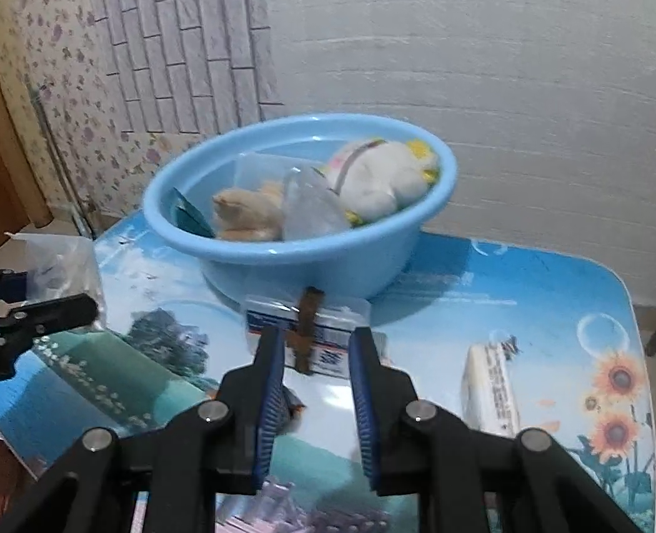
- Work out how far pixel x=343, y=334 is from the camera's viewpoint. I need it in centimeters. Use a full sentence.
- The distance between the lens and pixel x=343, y=334 is 22.8cm.
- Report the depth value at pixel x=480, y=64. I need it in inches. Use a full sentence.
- In this image, the depth of pixel x=480, y=64 is roughly 24.9in.
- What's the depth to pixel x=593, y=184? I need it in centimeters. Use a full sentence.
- From the lens, pixel x=593, y=184 is about 67.8cm away.
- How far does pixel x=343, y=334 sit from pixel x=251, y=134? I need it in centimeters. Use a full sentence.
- Taking depth into account, pixel x=251, y=134 and pixel x=343, y=334 are 26.1cm apart.
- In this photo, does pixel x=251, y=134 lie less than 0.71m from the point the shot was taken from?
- Yes
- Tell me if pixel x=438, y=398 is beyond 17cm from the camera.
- Yes
